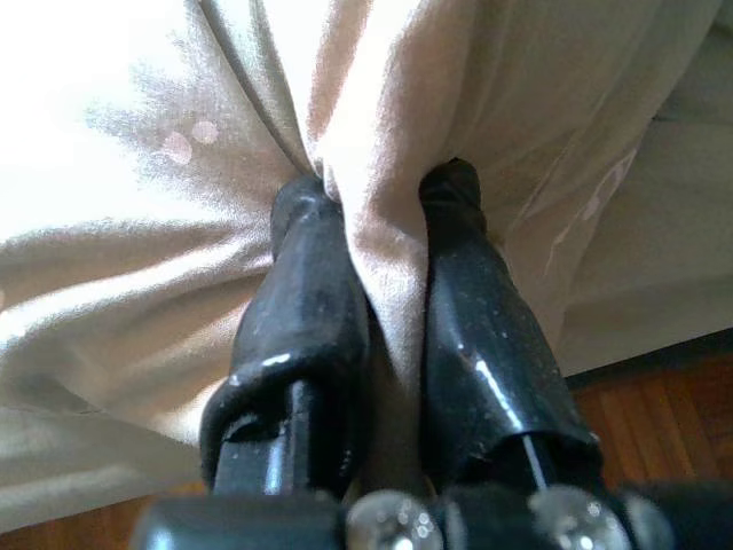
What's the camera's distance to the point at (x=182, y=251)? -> About 3.7 in.
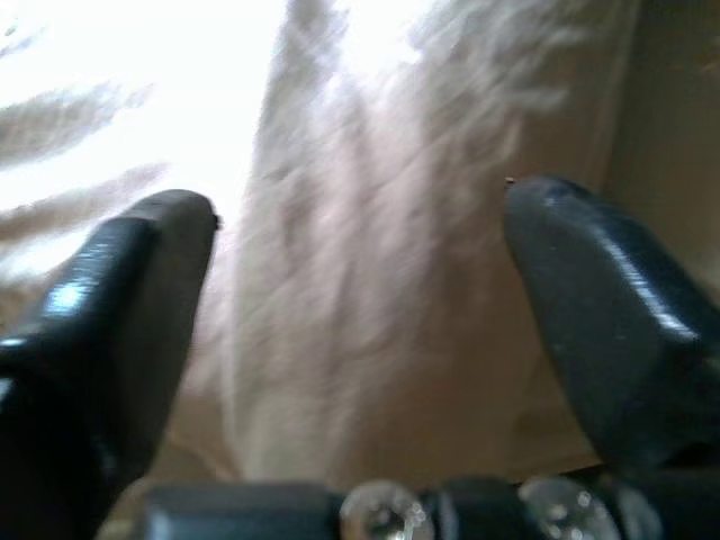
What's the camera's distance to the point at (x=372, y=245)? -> About 5.4 in.
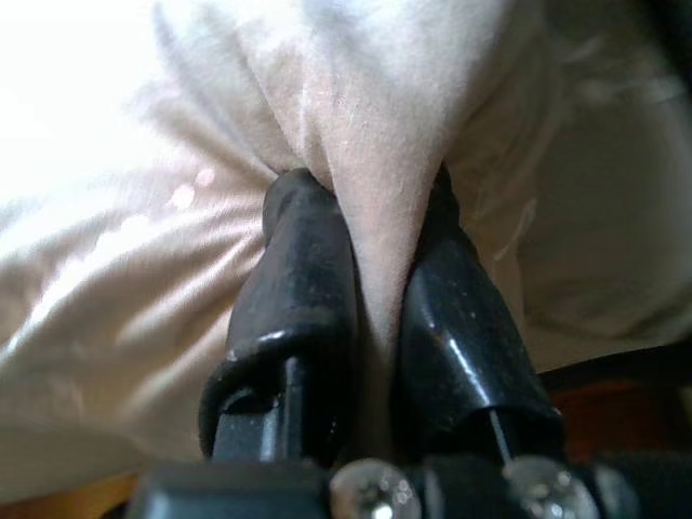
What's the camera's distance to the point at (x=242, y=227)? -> About 3.8 in.
